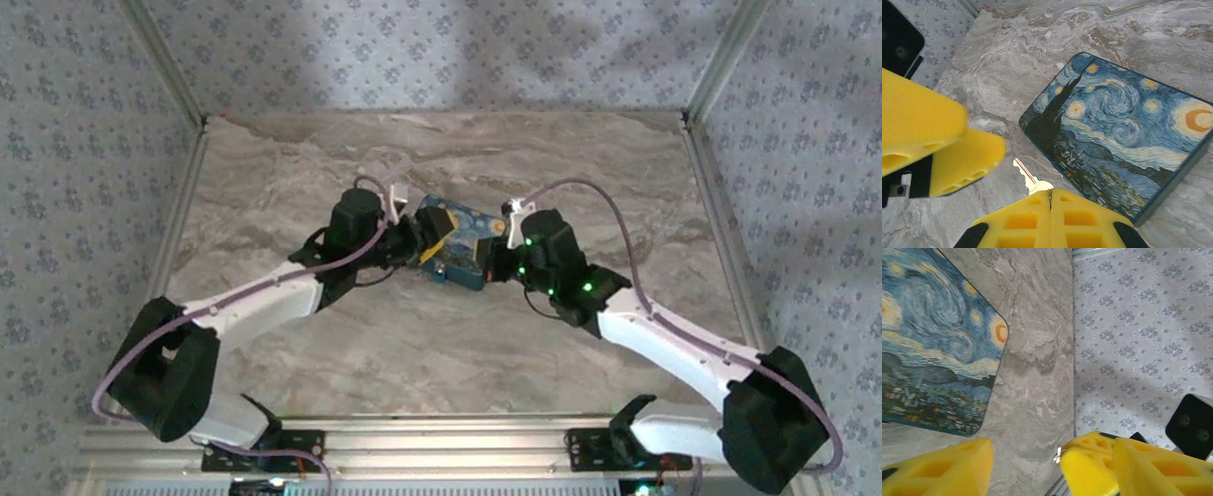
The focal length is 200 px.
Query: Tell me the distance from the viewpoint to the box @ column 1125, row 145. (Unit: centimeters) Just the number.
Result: 18.2
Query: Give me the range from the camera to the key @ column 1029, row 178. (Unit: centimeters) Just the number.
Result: 30.6
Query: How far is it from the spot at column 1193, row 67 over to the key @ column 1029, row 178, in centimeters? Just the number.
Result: 26.9
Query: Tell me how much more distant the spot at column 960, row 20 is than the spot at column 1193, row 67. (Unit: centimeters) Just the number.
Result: 45.7
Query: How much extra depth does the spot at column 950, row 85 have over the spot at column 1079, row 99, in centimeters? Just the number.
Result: 33.6
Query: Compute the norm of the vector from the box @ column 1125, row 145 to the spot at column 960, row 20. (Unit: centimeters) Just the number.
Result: 76.0
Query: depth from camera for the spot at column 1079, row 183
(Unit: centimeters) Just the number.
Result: 18.8
